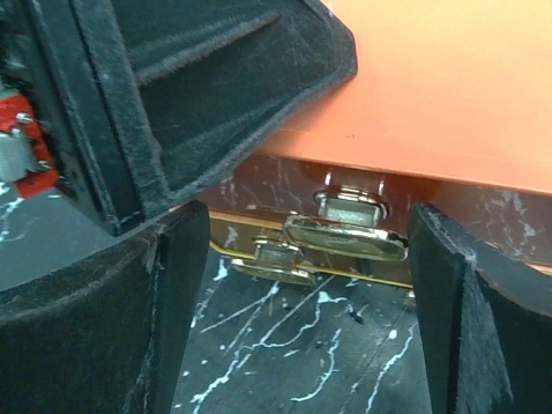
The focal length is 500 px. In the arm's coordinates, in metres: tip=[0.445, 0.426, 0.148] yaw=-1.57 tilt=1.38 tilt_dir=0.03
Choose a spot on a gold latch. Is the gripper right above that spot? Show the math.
Gold latch: at (343, 235)
Where the gripper would land: (304, 212)
Gap right in the image: about 0.011 m
Gap up in the image: about -0.006 m
Image right, in the arm's axes = (cos(yaw), sin(yaw)) = (cos(-1.57), sin(-1.57)) = (0.001, -1.000)
Image up, in the arm's axes = (-sin(yaw), cos(yaw)) = (1.000, 0.001)
Move = gap right * image right + gap up * image up = 0.011 * (0.001, -1.000) + (-0.006) * (1.000, 0.001) = (-0.006, -0.011) m
Goal = tip + move = (0.445, 0.426) + (-0.006, -0.011) = (0.439, 0.415) m
Distance to move = sqrt((-0.006)^2 + (-0.011)^2) = 0.013 m
Lined up (within 0.02 m)? 0.013 < 0.02, so yes
